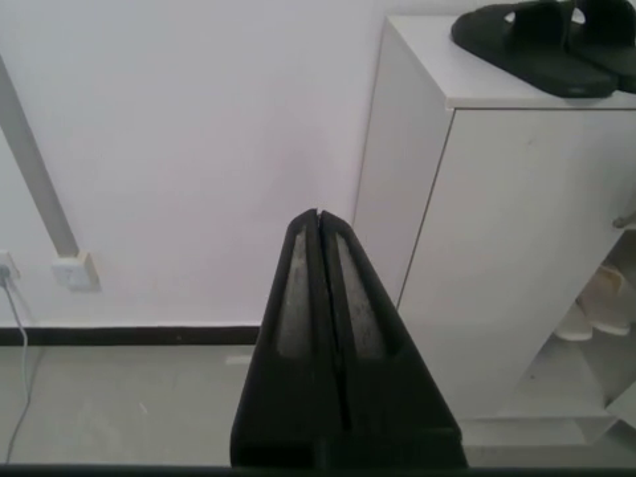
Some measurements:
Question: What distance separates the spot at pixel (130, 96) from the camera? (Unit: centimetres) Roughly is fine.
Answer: 74 cm

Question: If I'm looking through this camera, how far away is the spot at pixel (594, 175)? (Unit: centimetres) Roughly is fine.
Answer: 54 cm

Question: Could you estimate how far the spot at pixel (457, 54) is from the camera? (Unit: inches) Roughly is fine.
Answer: 22 in

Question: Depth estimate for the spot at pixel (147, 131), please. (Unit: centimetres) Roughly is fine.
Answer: 78 cm

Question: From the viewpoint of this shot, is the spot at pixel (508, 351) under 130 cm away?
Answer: Yes

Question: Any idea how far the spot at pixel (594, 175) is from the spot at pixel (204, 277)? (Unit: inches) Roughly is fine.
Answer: 32 in

